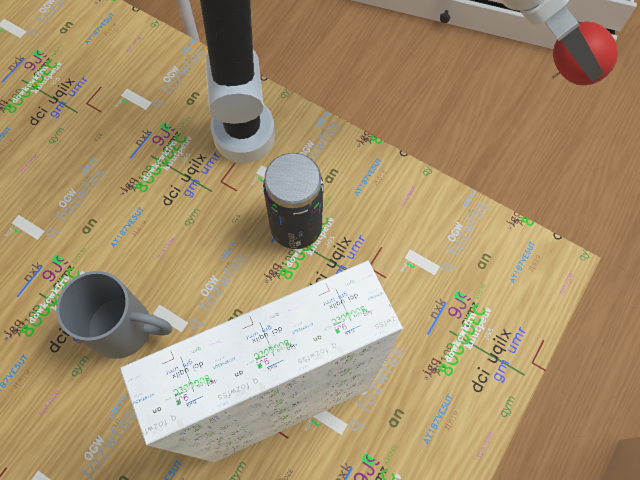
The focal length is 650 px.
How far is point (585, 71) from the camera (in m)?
0.715
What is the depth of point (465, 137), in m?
1.615
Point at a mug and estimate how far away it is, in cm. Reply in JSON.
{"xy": [102, 310], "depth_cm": 75.5}
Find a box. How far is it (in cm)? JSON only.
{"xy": [265, 368], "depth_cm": 43.3}
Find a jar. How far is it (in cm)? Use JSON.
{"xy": [294, 200], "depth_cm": 66.2}
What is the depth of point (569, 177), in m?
1.577
